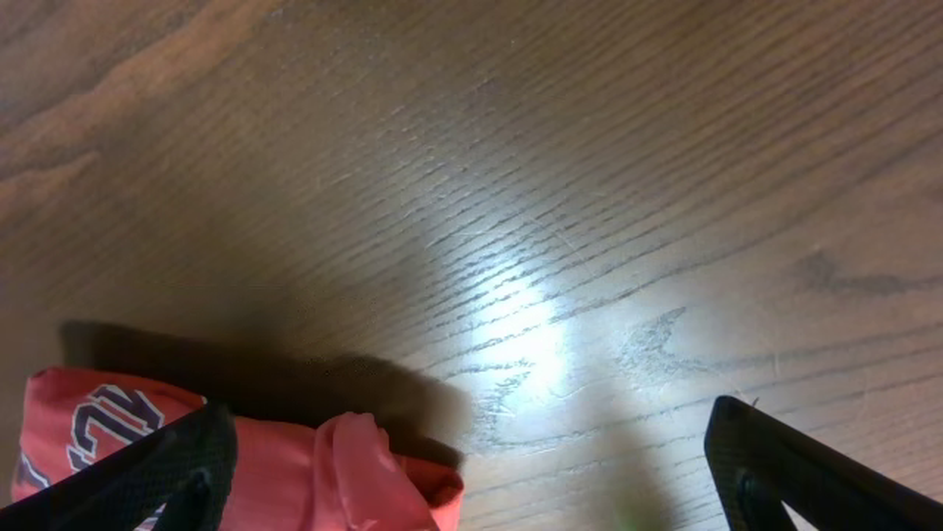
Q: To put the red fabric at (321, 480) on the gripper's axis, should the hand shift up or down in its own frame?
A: Down.
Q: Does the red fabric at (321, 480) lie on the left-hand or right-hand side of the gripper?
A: Left.
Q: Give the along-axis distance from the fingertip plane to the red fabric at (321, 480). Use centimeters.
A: About 8.0 cm.
